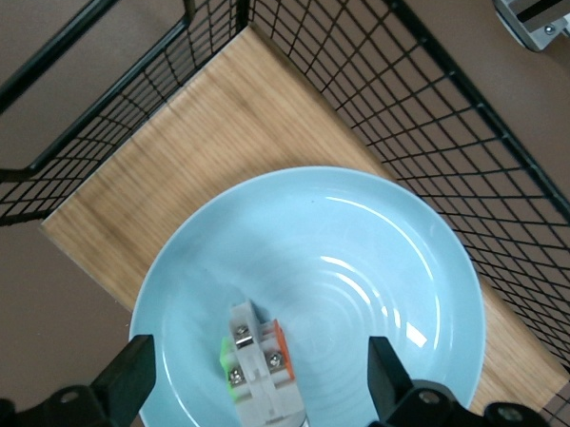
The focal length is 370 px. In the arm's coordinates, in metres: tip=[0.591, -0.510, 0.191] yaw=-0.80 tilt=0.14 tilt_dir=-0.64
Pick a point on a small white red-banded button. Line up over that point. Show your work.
Small white red-banded button: pixel (261, 376)
Spot straight below the gripper: (260, 349)
Gap right in the picture ≈ 0.000 m
Gap up in the picture ≈ -0.011 m
Picture right, in the arm's axes = (cos(yaw), sin(yaw)) = (cos(-0.80), sin(-0.80)) = (0.697, -0.717)
Picture up, in the arm's axes = (-sin(yaw), cos(yaw)) = (0.717, 0.697)
Move = gap right × picture right + gap up × picture up = 0.000 × (0.697, -0.717) + (-0.011) × (0.717, 0.697) = (-0.008, -0.008) m
New position = tip + move = (0.591, -0.510) + (-0.008, -0.008) = (0.583, -0.518) m
Distance to move = √((-0.008)² + (-0.008)²) = 0.011 m
Lined up before the move (within 0.02 m)? 0.011 < 0.02, so yes
